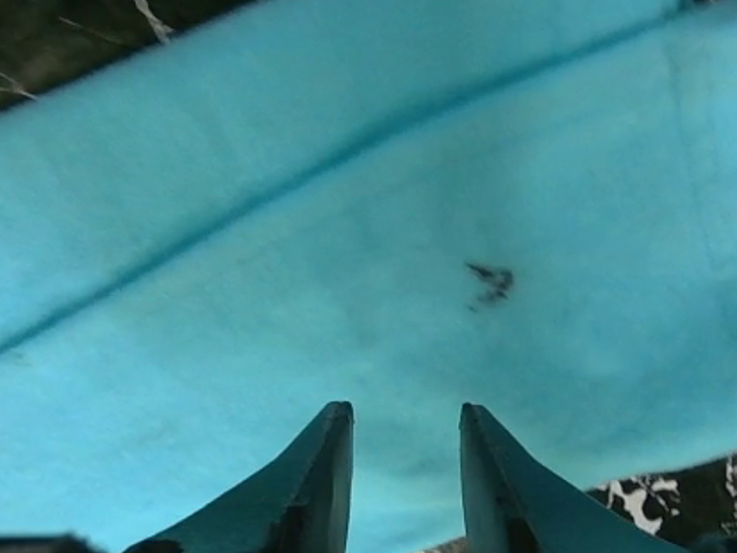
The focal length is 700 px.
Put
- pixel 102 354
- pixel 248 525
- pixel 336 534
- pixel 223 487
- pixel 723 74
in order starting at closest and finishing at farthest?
pixel 248 525
pixel 336 534
pixel 723 74
pixel 102 354
pixel 223 487

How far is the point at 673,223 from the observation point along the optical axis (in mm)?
159

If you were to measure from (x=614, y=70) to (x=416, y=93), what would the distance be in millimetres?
41

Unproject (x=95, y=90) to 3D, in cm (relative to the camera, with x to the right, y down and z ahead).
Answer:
(-5.2, -3.5, 14.0)

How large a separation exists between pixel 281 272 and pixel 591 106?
0.076 metres

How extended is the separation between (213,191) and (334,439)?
61 mm

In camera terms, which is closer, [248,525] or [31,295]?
[248,525]

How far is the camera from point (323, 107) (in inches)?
5.65

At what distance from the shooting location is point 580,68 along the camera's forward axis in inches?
5.57

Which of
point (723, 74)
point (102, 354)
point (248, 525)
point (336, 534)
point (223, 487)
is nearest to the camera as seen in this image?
point (248, 525)

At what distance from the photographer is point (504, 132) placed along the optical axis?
0.483 feet

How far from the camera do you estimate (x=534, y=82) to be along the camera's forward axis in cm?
14.3

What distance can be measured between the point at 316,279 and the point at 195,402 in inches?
1.84

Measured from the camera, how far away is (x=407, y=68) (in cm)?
14.0

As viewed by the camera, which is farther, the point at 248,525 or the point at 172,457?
the point at 172,457

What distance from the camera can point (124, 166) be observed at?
147 mm

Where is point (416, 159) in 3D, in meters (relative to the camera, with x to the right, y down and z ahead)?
(0.010, -0.024, 0.149)

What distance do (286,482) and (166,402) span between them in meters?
0.086

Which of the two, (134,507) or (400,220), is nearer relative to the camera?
(400,220)

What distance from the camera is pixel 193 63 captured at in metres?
0.138

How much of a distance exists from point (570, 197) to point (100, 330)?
0.112 meters

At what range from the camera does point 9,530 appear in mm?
195

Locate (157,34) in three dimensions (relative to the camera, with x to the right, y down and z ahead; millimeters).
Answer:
(-39, -45, 137)
